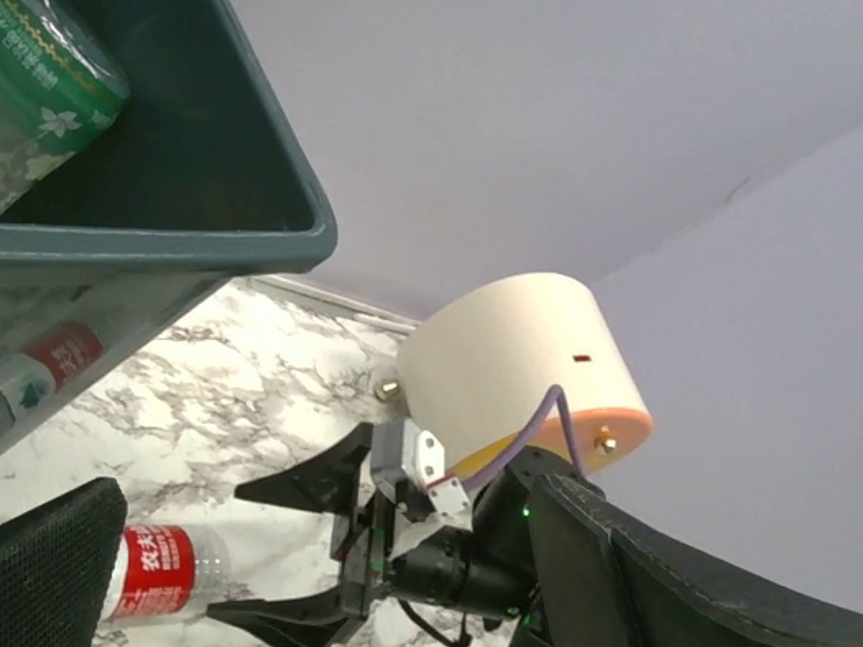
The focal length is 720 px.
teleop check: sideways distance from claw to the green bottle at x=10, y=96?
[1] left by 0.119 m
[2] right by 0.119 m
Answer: [1]
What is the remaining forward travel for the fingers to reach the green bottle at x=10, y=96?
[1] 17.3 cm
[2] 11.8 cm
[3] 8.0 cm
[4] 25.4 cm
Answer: [1]
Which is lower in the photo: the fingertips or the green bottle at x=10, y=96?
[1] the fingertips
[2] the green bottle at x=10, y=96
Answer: [1]
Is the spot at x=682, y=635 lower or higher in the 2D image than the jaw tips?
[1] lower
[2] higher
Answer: [1]
